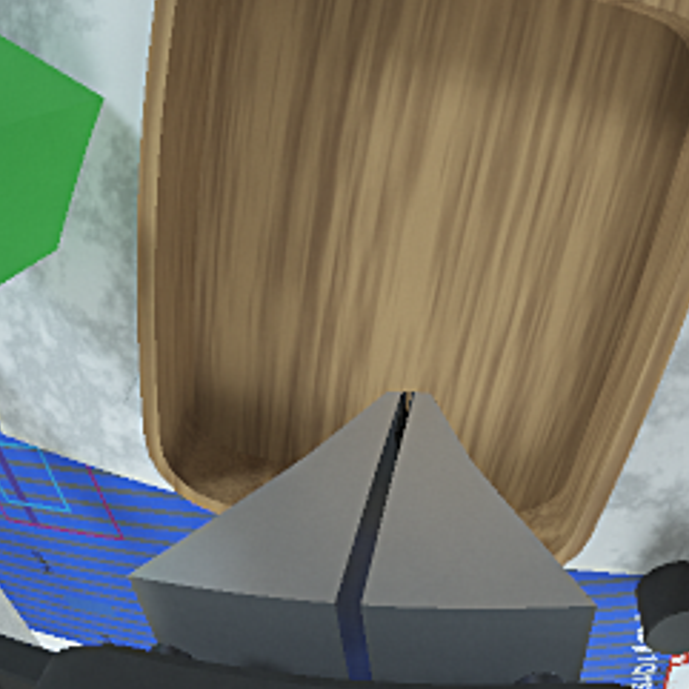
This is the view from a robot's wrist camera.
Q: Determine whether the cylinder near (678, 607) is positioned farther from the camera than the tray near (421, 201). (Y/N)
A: Y.
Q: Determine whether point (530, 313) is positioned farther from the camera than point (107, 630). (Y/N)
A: N.
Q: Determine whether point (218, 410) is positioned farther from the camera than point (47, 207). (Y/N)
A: Y.
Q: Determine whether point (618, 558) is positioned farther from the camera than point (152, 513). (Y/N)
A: N.
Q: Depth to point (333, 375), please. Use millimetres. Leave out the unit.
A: 189
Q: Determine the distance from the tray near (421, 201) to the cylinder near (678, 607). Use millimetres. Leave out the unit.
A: 160
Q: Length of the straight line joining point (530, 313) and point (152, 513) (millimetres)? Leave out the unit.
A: 173
